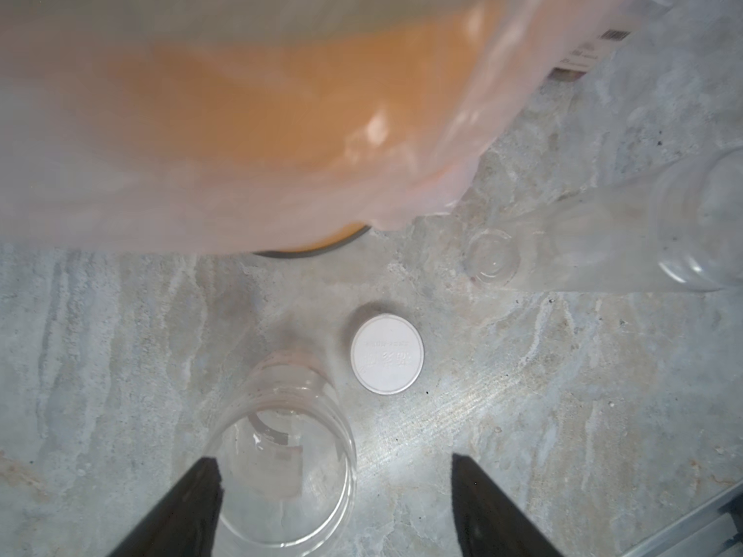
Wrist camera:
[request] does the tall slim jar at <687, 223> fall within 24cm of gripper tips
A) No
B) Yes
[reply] B
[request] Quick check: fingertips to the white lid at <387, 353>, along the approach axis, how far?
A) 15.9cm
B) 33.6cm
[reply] A
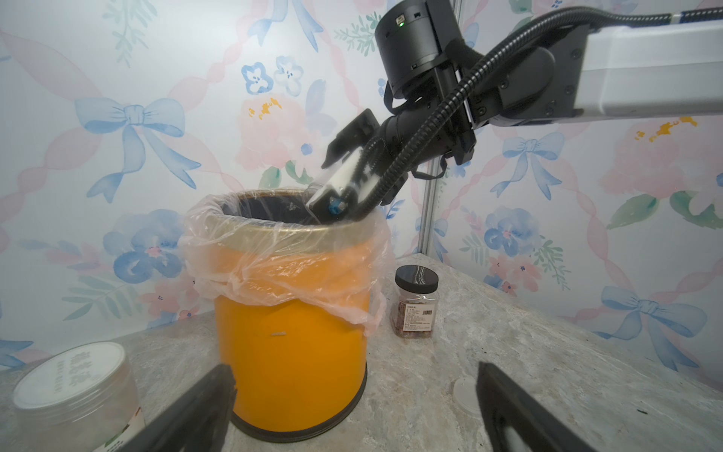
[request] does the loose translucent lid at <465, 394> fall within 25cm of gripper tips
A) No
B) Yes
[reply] A
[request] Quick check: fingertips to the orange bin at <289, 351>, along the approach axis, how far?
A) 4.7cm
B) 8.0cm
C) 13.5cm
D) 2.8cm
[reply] C
